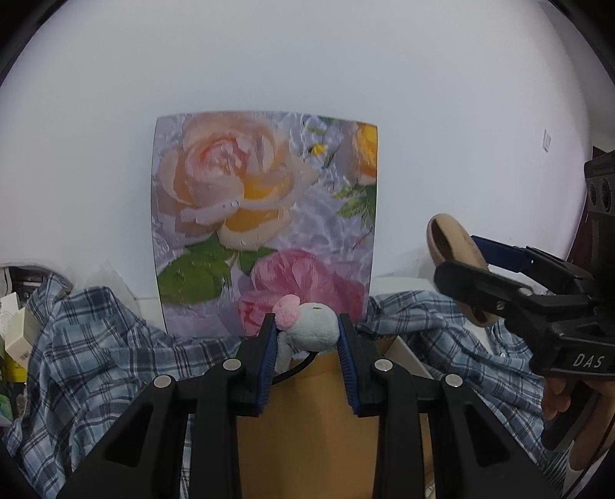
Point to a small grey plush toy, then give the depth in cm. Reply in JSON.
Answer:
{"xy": [312, 332], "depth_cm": 10.3}

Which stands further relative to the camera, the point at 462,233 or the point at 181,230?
the point at 181,230

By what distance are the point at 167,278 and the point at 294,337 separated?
0.233m

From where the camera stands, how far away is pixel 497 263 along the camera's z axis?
14.2 cm

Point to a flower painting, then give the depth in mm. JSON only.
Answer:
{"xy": [265, 227], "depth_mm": 280}

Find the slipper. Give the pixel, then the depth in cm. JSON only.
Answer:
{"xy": [456, 246], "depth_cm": 11.5}

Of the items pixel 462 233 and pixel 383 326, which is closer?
pixel 462 233

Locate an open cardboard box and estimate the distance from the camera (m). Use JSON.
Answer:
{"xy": [308, 426], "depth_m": 0.203}

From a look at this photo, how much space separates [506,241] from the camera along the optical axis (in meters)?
0.633

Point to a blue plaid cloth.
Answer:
(96,353)

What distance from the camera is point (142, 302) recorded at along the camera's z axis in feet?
1.110

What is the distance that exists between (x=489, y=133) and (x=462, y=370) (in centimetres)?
56.0

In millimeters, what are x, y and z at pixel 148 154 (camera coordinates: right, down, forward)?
(-219, -144, 249)

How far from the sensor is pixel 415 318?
0.313 m

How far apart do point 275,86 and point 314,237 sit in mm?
222

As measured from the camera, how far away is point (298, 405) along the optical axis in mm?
224

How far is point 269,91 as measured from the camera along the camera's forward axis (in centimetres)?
26.3

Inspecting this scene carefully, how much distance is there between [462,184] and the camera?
0.449 meters

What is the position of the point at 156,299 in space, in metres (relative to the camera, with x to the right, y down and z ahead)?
(-0.268, 0.072, 0.353)

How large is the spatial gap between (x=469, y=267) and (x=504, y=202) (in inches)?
28.55

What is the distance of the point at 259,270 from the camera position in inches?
11.43

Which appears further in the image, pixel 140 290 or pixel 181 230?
pixel 140 290
